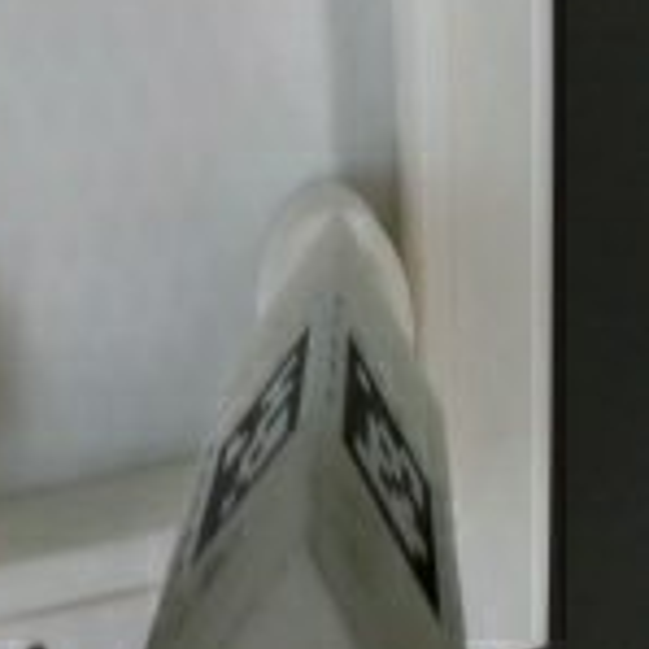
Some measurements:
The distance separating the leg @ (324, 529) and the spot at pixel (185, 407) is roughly 10 cm.
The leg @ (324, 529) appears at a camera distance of 7 cm.
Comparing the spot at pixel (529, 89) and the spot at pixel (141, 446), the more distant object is the spot at pixel (141, 446).
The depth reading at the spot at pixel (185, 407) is 17 cm.
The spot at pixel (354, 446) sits 9 cm from the camera.
